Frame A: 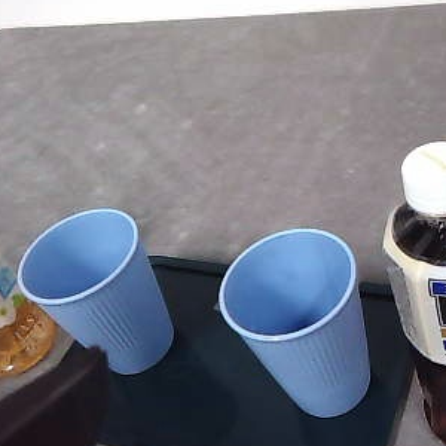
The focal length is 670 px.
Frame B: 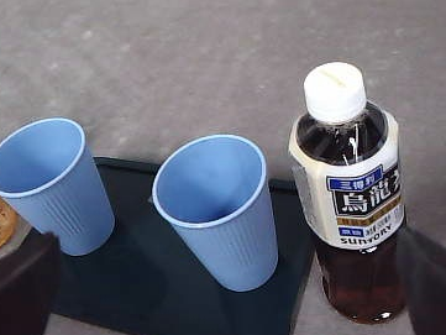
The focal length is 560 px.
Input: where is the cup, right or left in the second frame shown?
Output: Left.
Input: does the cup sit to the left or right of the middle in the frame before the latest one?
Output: Left.
